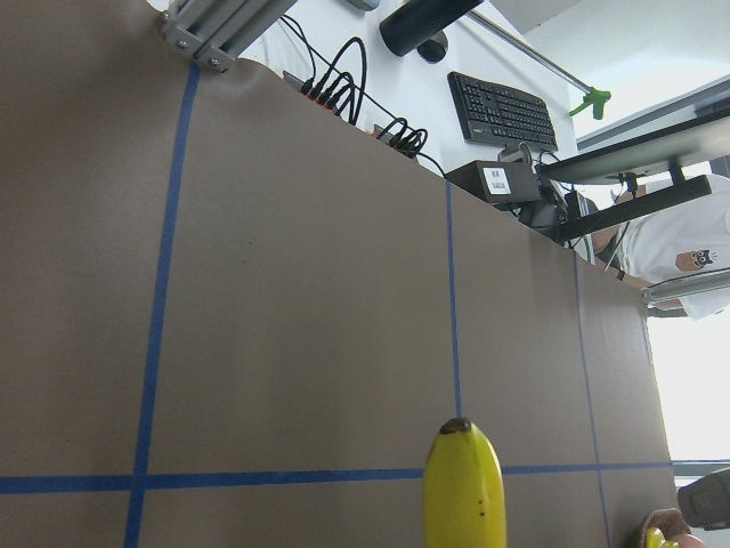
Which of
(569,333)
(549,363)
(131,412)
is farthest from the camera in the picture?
(569,333)

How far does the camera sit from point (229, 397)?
1.443ft

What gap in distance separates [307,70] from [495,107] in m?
0.527

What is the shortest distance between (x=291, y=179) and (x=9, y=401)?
0.316 m

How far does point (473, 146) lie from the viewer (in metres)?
1.058

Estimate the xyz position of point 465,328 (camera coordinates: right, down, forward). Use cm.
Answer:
(13.6, 7.0, 71.2)

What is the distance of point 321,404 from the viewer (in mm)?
506

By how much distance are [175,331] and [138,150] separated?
0.152 m

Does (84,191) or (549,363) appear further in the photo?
(549,363)

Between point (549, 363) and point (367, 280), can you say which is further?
point (549, 363)

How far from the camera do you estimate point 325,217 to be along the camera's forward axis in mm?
570

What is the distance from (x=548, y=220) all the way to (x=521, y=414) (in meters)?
0.504

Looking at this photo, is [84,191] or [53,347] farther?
[84,191]

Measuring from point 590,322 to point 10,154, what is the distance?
956 mm

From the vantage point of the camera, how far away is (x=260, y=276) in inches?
19.35

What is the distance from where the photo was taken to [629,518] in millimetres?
934

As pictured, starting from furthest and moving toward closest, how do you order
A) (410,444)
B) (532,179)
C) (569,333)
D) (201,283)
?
(532,179) → (569,333) → (410,444) → (201,283)

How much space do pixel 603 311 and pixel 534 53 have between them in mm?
666

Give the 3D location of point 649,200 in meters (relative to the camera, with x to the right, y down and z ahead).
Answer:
(0.558, -0.149, 1.038)

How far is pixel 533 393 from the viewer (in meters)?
0.798

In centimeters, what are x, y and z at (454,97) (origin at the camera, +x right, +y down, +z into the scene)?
(17.7, -35.3, 104.6)

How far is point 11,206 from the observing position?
0.357 metres

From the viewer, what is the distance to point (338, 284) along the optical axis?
560mm
